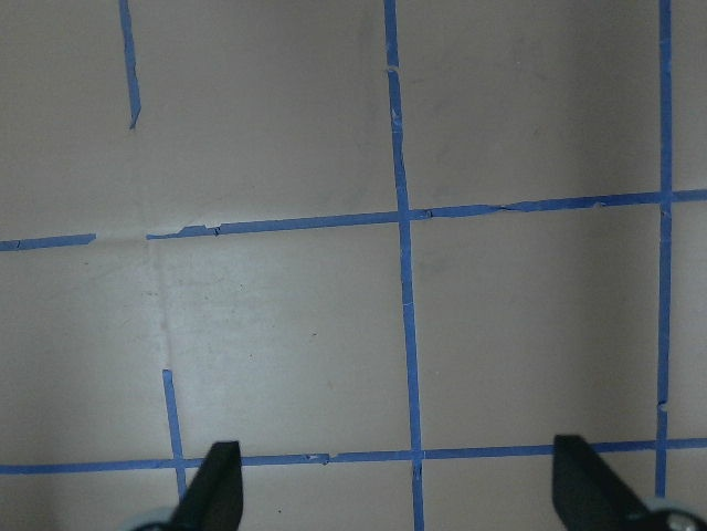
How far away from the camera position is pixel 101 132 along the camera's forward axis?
0.491m

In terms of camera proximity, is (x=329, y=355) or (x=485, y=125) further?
(x=329, y=355)

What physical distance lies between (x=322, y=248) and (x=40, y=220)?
28.2 centimetres

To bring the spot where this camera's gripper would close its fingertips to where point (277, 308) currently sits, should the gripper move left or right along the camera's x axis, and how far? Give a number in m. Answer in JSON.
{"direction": "left", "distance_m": 0.088}

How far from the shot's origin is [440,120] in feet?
1.538

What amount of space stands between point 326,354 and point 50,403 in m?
0.297

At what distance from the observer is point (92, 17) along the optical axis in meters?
0.475

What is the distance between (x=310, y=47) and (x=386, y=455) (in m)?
0.400

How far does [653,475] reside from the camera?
506 mm

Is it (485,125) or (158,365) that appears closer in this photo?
(485,125)

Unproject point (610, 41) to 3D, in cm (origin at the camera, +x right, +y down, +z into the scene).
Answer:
(22.4, -19.7, 44.9)

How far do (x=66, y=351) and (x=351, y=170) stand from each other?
13.58 inches

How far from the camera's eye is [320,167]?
0.482m

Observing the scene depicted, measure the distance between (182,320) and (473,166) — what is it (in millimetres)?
319

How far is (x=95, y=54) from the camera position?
48.0 centimetres

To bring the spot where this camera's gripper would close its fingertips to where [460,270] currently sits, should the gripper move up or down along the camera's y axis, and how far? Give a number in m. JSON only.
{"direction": "up", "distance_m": 0.053}

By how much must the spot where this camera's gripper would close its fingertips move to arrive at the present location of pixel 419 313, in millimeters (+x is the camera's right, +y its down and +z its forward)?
(50, -11, 337)

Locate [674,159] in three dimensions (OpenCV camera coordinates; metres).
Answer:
(0.287, -0.095, 0.461)

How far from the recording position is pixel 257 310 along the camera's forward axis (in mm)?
507

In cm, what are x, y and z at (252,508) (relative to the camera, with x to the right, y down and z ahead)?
(-10.9, 25.5, 53.9)

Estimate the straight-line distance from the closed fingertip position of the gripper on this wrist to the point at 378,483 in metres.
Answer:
0.402

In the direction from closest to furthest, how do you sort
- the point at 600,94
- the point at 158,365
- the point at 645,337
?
the point at 600,94 → the point at 645,337 → the point at 158,365

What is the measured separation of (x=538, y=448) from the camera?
0.510 metres

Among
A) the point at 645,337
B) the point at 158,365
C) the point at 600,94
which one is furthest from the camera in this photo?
the point at 158,365

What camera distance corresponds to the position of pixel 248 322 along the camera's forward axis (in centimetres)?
51.0

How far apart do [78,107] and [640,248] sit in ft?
1.785

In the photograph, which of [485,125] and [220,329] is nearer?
[485,125]
